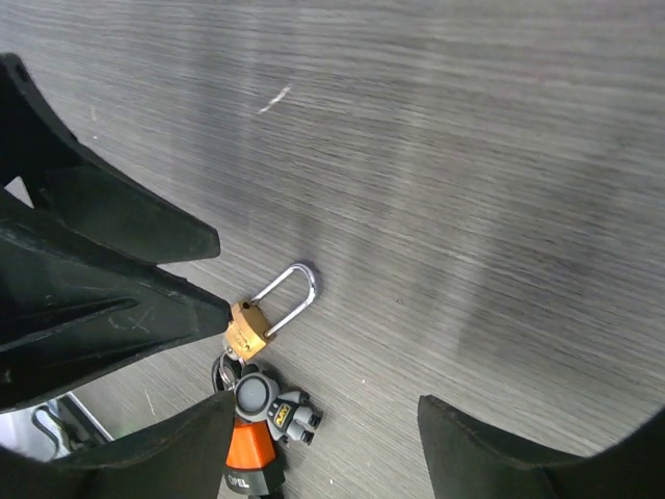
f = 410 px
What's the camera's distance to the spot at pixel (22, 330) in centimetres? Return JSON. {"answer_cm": 12.5}
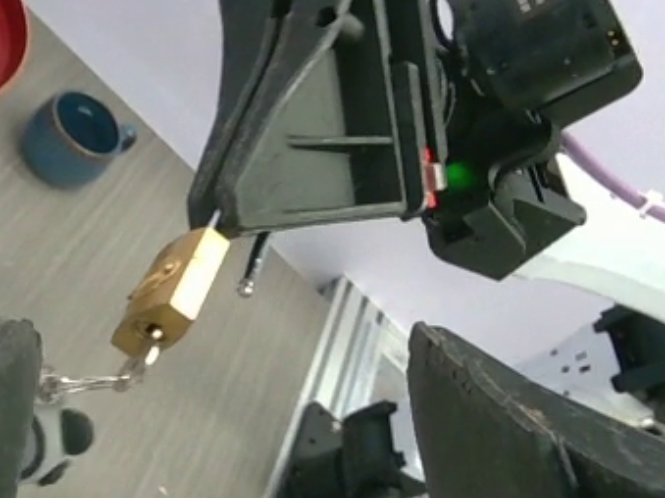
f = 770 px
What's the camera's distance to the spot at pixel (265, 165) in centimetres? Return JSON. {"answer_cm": 20.7}
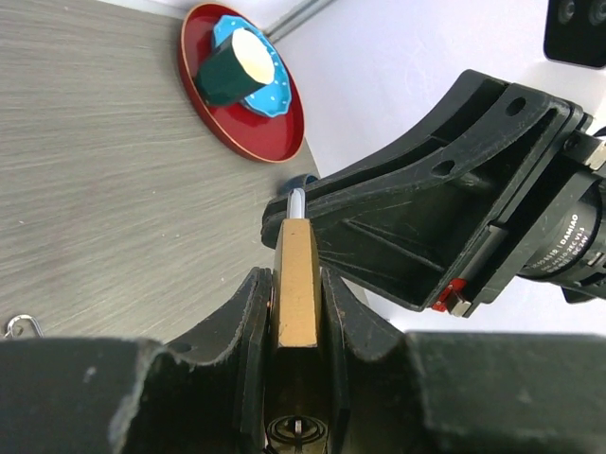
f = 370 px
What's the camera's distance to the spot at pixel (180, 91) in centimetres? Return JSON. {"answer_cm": 56.5}
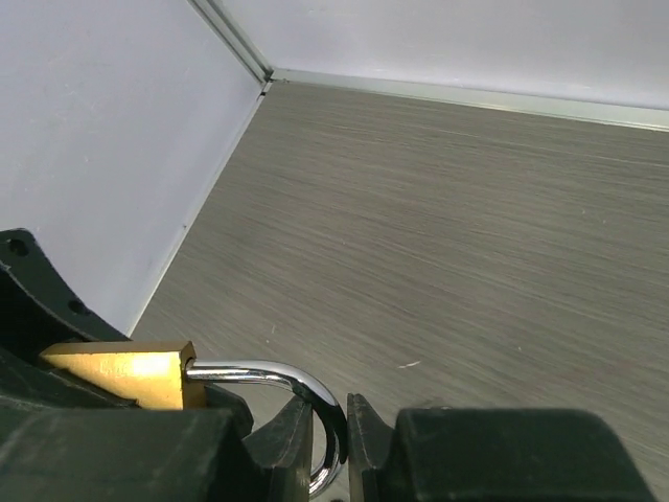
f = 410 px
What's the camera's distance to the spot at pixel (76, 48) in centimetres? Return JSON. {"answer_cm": 53.7}
